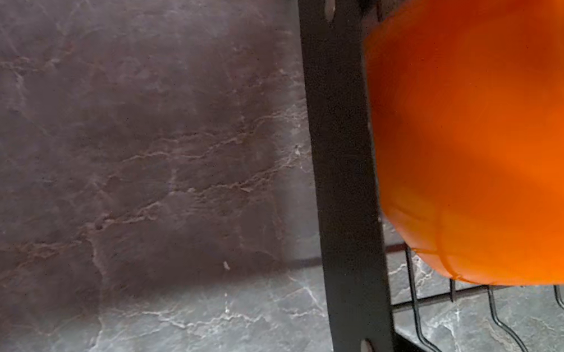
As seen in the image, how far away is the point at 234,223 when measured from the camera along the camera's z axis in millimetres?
158

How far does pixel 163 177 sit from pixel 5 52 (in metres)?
0.07

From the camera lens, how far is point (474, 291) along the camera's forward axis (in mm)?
177

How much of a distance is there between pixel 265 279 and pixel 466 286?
9.9cm

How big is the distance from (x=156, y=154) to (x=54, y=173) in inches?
1.43

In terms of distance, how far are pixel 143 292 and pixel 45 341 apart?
36 mm

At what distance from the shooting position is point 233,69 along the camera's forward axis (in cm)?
16.3

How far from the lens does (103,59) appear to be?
15.3cm

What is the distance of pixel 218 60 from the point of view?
16.2cm

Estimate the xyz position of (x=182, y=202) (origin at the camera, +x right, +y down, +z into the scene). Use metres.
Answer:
(-0.039, 0.010, 0.154)

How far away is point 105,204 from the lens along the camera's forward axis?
0.15 metres

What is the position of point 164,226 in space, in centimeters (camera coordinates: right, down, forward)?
(-4.6, 1.9, 15.2)

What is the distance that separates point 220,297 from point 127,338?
0.04 metres

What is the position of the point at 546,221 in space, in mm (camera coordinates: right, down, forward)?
(59, 10, 81)

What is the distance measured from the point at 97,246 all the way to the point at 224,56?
8.6 cm

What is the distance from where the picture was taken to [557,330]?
185 millimetres

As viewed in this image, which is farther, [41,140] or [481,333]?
[481,333]

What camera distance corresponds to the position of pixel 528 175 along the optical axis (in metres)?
0.08

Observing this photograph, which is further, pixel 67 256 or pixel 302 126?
pixel 302 126

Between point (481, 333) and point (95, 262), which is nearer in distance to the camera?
point (95, 262)

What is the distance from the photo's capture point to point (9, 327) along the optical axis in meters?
0.14
